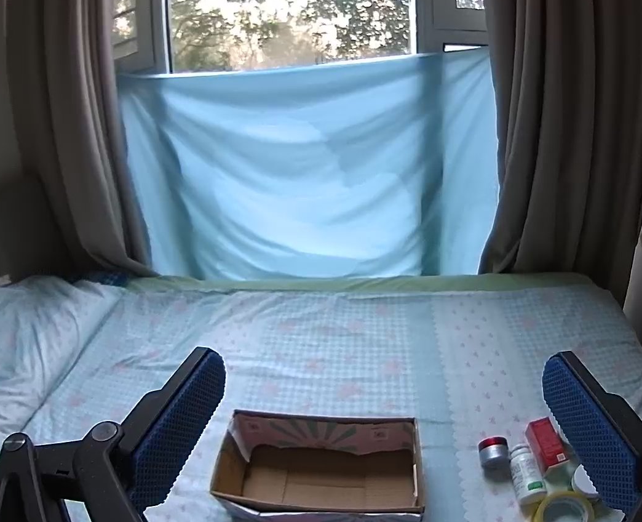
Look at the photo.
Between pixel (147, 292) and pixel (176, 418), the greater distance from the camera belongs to pixel (147, 292).
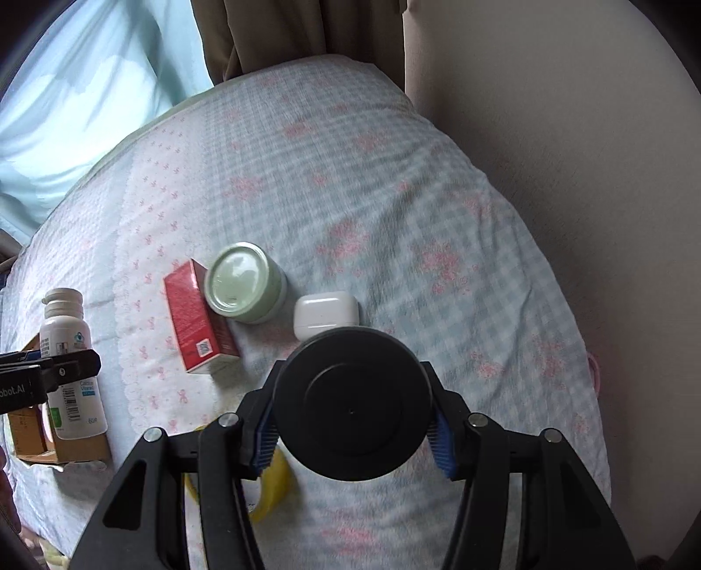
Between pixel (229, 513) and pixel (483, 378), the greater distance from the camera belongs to pixel (483, 378).
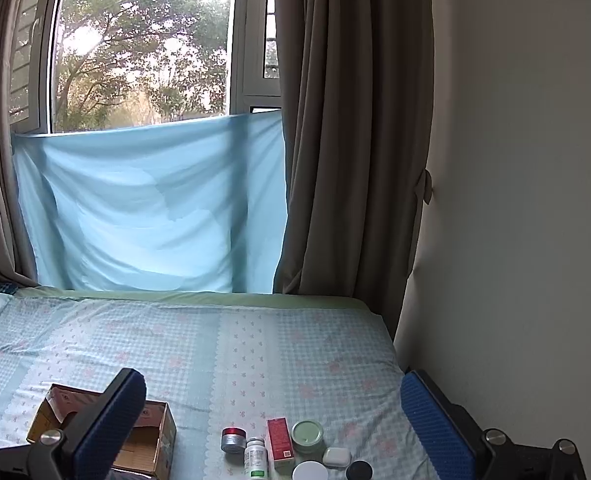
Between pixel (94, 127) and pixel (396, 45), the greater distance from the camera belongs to pixel (94, 127).
